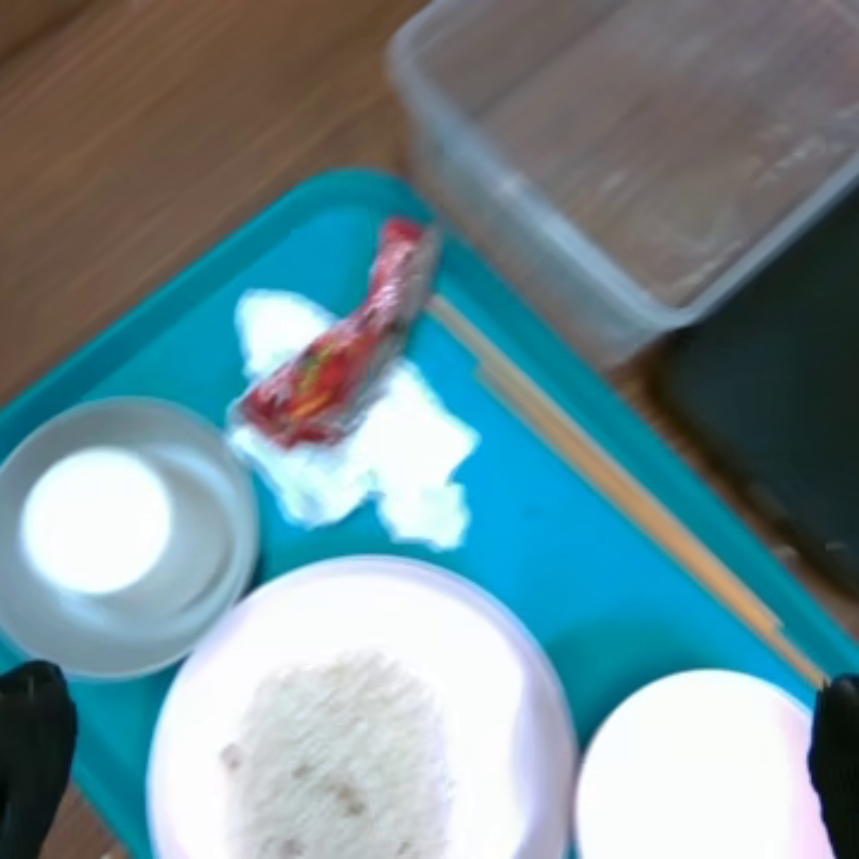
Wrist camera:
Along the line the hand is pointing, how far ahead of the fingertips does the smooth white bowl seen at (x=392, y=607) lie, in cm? ~21.7 cm
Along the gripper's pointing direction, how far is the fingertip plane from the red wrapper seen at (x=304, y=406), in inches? ~9.9 in
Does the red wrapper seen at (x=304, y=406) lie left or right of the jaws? left
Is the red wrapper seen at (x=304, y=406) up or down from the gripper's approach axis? down
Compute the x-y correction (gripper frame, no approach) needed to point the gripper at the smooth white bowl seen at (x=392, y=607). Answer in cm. 2.4 cm left and 15.9 cm down
